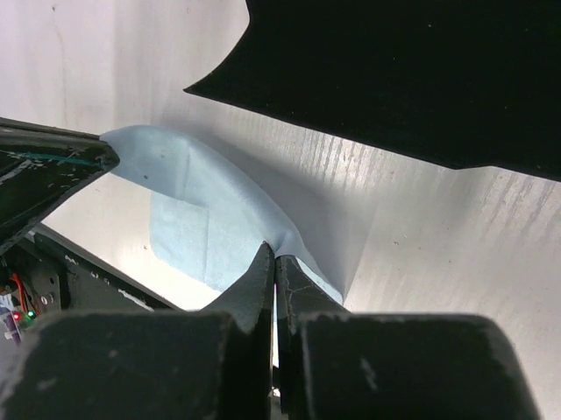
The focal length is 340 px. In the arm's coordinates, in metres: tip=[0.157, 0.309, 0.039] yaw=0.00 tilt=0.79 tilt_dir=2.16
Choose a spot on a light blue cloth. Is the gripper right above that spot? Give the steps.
Light blue cloth: at (213, 216)
Going straight down, the gripper lands at: (304, 231)
Gap right in the image ≈ -0.060 m
Gap up in the image ≈ 0.000 m
Image right, in the arm's axes = (cos(yaw), sin(yaw)) = (cos(0.00), sin(0.00)) = (1.000, 0.000)
Image up, in the arm's axes = (-sin(yaw), cos(yaw)) = (0.000, 1.000)
Move = gap right × image right + gap up × image up = -0.060 × (1.000, 0.000) + 0.000 × (0.000, 1.000) = (-0.060, 0.000) m
Goal = tip + move = (0.157, 0.309) + (-0.060, 0.000) = (0.097, 0.309) m
Length of the move = √((-0.060)² + 0.000²) = 0.060 m
Lined up (within 0.02 m)? 0.060 ≥ 0.02, so no
